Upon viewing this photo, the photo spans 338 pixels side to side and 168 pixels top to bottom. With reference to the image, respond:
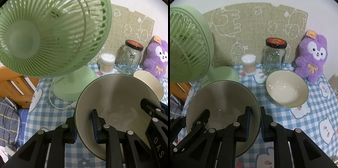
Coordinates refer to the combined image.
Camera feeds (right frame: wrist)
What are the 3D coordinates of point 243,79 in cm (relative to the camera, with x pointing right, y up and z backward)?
(-4.1, 1.9, -30.8)

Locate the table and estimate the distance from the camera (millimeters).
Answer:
[298,122], 192 millimeters

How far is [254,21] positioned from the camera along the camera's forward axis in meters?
0.22

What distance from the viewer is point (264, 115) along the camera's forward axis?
8.9 cm

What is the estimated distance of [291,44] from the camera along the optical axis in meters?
0.29

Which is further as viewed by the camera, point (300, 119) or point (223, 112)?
point (300, 119)

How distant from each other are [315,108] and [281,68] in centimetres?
19.8

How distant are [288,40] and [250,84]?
24.4 centimetres

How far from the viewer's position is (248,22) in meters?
0.22

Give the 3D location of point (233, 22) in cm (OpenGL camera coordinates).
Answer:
(-7.1, 22.1, -21.6)

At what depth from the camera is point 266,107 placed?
233 mm

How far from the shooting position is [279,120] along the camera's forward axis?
0.671 ft

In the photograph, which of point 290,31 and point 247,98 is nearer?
point 247,98

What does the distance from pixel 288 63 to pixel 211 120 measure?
38.5 cm

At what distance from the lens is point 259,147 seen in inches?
6.24

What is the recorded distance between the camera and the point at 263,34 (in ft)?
0.85

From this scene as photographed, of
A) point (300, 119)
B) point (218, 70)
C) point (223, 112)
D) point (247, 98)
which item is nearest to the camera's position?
point (247, 98)

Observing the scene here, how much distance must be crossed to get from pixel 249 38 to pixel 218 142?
0.32m
